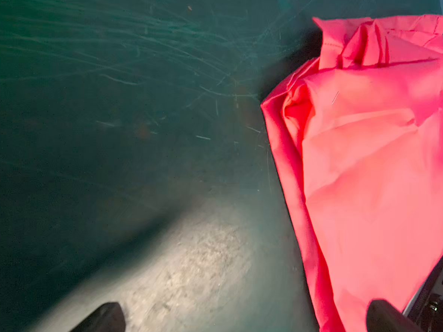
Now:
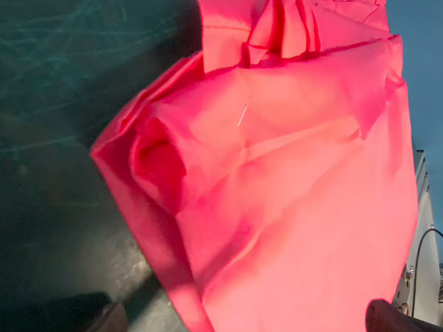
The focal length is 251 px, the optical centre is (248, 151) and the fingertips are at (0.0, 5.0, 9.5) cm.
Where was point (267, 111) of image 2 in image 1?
[351, 96]
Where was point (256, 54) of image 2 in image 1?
[346, 62]
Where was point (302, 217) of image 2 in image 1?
[369, 170]
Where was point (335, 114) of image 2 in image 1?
[397, 105]
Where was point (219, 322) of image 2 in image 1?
[313, 226]
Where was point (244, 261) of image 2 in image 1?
[330, 188]
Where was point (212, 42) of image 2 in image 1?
[325, 52]
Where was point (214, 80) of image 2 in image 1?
[324, 73]
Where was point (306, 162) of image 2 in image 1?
[374, 134]
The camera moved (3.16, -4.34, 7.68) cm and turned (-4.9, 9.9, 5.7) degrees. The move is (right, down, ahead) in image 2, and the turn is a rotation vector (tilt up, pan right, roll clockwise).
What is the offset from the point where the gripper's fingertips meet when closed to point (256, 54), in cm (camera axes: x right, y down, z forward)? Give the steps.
In image 1: (346, 62)
Lens distortion: small
Corrected for the turn = (346, 62) rotated by (4.9, -9.9, -5.7) degrees = (291, 35)
Parallax in x = 291 - 256 = 35 px
Pixels from centre = 291 - 248 = 43 px
Depth = (focal length × move right - pixels from centre × move ahead) / parallax = (251 × 3.16 - 43 × 7.68) / 35 = (793.16 - 330.24) / 35 = 462.92 / 35 = 13.2 cm
Right of the camera ≈ 0.4 cm
Down from the camera ≈ -4.8 cm
Offset = (right, down, depth) - fingertips = (0.4, -4.8, 13.2) - (0.0, 5.0, 9.5) = (0.4, -9.8, 3.7) cm
Would the fingertips close on that exact spot? no
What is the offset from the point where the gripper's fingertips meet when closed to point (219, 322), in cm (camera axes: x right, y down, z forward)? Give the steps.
In image 1: (313, 226)
Lens distortion: small
Corrected for the turn = (313, 226) rotated by (4.9, -9.9, -5.7) degrees = (273, 197)
Parallax in y = 197 - 322 = -125 px
Pixels from centre = 197 - 151 = 46 px
Depth = (focal length × move down - pixels from centre × move ahead) / parallax = (251 × (-4.34) - 46 × 7.68) / (-125) = (-1089.34 - 353.28) / (-125) = -1442.62 / (-125) = 11.5 cm
Right of the camera ≈ -1.3 cm
Down from the camera ≈ 7.4 cm
Offset = (right, down, depth) - fingertips = (-1.3, 7.4, 11.5) - (0.0, 5.0, 9.5) = (-1.3, 2.4, 2.0) cm
Would the fingertips close on that exact spot? no
